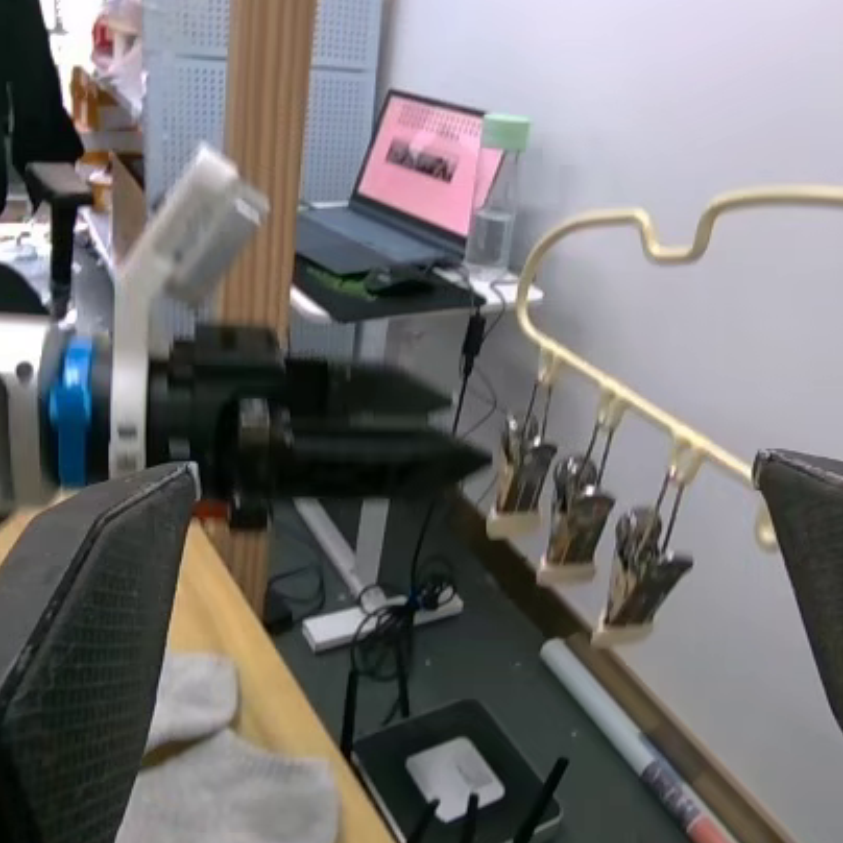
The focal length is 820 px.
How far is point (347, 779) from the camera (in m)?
0.419
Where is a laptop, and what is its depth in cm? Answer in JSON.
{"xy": [405, 211], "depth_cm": 150.8}
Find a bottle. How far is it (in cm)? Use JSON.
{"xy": [503, 132], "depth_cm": 129.3}
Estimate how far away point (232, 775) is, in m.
0.406
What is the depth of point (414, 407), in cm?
29.2
